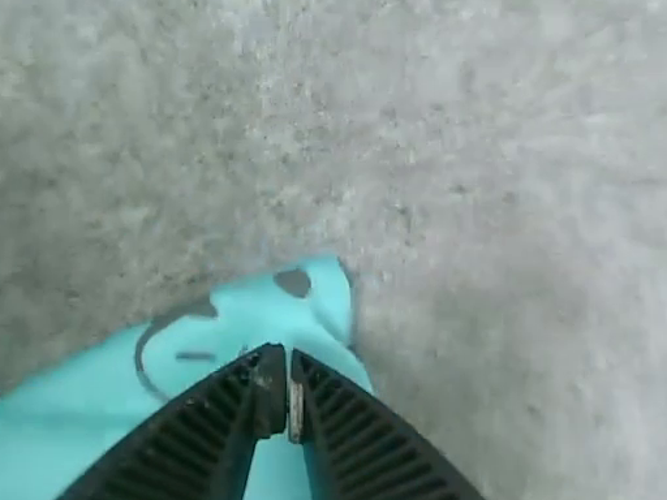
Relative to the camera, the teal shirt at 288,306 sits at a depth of 145mm.
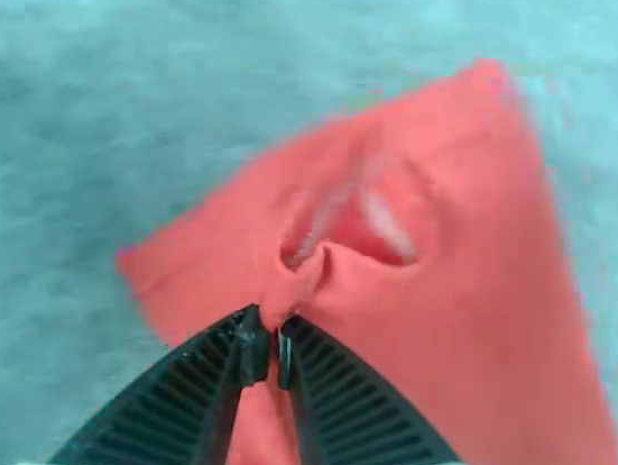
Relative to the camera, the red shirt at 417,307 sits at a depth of 182mm.
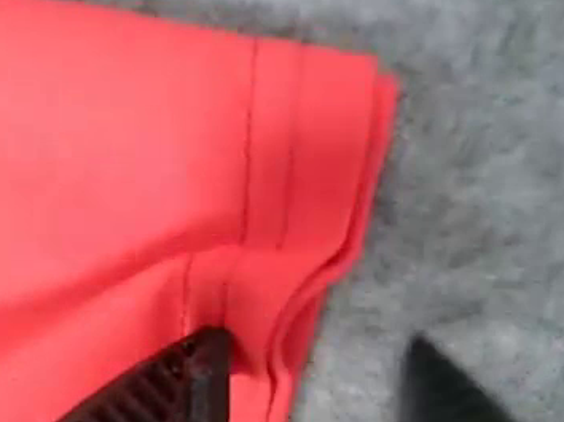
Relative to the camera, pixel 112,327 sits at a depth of 126mm.
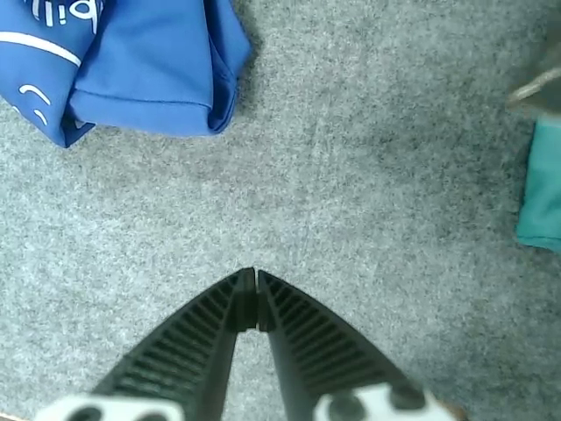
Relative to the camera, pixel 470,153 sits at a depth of 228mm.
